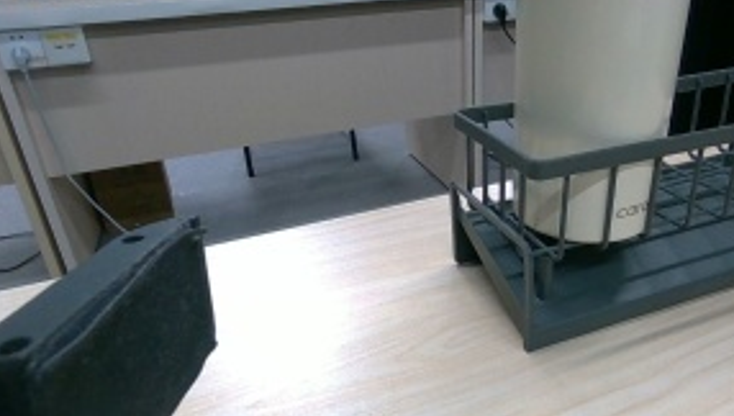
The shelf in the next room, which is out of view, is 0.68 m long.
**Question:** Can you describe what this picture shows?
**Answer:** A pale cylindrical container stands in a dark wire rack on a light wooden table, with a dark gripper part at the left and office desks in the background.

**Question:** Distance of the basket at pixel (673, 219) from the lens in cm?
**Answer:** 31.8 cm

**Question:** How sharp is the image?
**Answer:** Somewhat soft and blurry.

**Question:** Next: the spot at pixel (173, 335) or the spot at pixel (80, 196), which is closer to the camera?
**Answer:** The spot at pixel (173, 335)

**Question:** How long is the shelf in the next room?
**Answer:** 0.68 m

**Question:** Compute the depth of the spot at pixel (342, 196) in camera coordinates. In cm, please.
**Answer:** 198.9 cm

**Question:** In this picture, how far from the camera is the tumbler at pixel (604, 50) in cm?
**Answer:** 23.1 cm

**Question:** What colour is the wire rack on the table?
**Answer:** The wire rack is dark grey.

